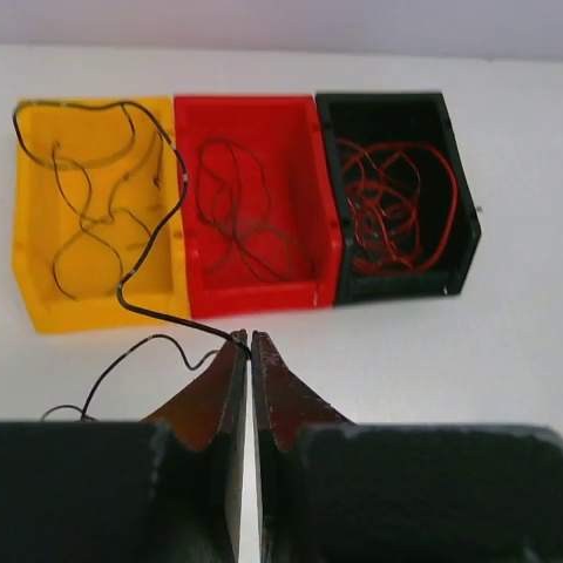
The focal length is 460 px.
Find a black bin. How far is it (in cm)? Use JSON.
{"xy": [413, 117], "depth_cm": 41.8}
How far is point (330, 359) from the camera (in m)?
0.41
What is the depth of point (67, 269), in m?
0.39
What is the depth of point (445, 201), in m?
0.40
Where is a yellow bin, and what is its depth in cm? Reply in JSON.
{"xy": [99, 178], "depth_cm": 42.1}
